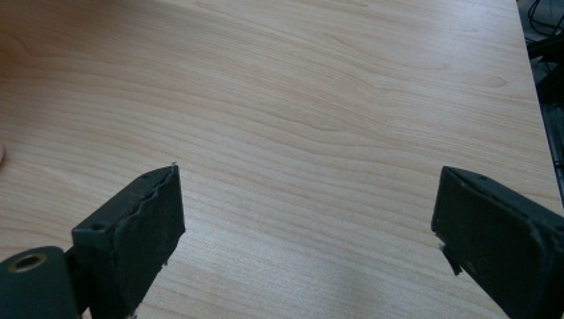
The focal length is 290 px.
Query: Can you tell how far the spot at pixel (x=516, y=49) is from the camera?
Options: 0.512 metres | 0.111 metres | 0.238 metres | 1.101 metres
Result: 0.238 metres
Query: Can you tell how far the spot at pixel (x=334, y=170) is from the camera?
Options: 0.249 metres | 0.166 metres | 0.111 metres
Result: 0.166 metres
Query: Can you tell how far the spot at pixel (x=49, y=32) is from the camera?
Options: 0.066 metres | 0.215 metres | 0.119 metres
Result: 0.215 metres
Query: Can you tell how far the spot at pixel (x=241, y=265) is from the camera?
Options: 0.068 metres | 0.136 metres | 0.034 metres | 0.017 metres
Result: 0.136 metres
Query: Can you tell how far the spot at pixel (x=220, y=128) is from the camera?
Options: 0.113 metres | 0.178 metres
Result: 0.178 metres
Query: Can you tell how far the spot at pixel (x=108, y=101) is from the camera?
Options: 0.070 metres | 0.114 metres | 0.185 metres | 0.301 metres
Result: 0.185 metres
